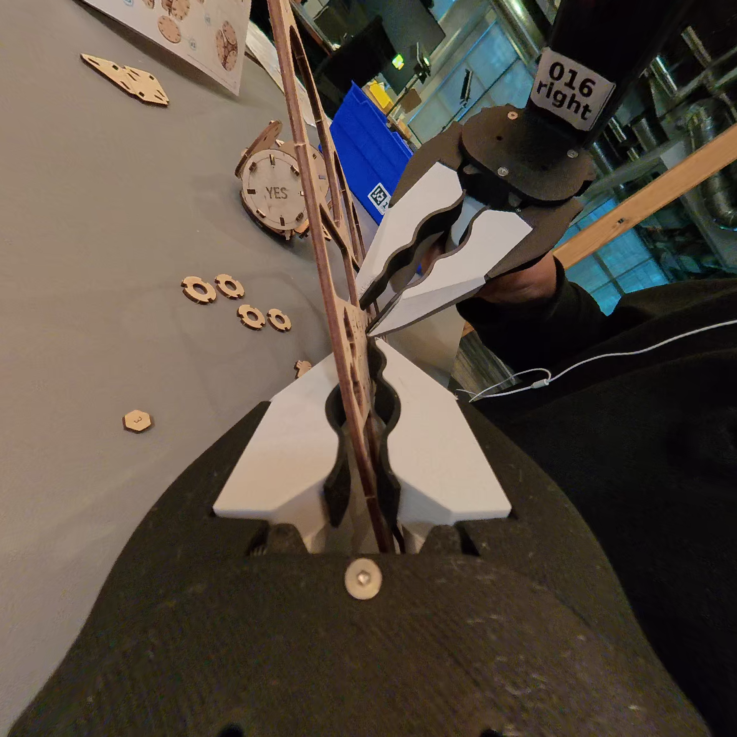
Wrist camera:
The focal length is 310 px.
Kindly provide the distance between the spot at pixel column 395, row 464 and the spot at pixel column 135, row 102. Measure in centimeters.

31.0 cm

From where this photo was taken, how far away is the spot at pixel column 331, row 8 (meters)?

3.343 m

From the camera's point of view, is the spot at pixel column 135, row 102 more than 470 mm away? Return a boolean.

false

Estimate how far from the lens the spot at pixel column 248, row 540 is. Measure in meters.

0.059 m

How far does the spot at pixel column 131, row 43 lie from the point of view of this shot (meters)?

0.259 m

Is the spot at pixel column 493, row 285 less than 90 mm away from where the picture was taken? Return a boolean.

false

